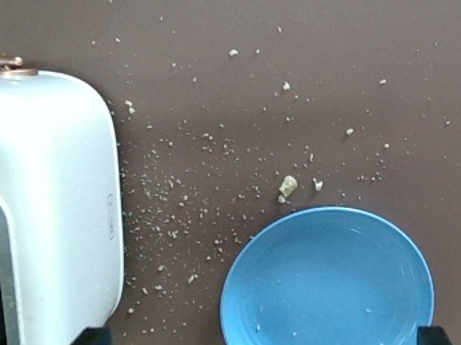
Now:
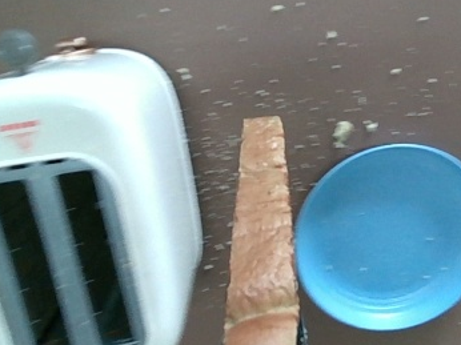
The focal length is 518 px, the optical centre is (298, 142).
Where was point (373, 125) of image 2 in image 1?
[320, 184]
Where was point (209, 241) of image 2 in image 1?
[134, 284]
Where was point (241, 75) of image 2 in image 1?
[189, 115]
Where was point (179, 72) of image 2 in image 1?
[127, 104]
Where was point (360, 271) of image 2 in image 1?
[291, 335]
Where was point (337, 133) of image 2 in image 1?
[282, 188]
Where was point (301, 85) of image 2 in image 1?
[250, 134]
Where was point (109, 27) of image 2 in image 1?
[59, 50]
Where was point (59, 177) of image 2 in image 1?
out of view
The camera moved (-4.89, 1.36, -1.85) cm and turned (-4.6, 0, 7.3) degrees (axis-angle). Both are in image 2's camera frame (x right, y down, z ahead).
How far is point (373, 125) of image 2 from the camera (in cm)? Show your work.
Same point in image 1: (320, 184)
Lens distortion: small
Without the rotation = (320, 184) rotated by (4.6, 0, -7.3) degrees = (322, 139)
Disparity in x = 322 - 373 = -51 px
Pixels from centre = 322 - 298 = 24 px
Depth = (focal length · move right - pixels from centre · move ahead) / disparity = (518 · (-4.89) - 24 · (-1.85)) / (-51) = (-2533.02 - (-44.4)) / (-51) = -2488.62 / (-51) = 48.8 cm
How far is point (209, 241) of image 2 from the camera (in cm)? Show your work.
Same point in image 1: (134, 284)
Lens distortion: small
Without the rotation = (134, 284) rotated by (4.6, 0, -7.3) degrees = (154, 259)
Disparity in x = 154 - 209 = -55 px
Pixels from centre = 154 - 298 = -144 px
Depth = (focal length · move right - pixels from centre · move ahead) / disparity = (518 · (-4.89) - (-144) · (-1.85)) / (-55) = (-2533.02 - 266.4) / (-55) = -2799.42 / (-55) = 50.9 cm
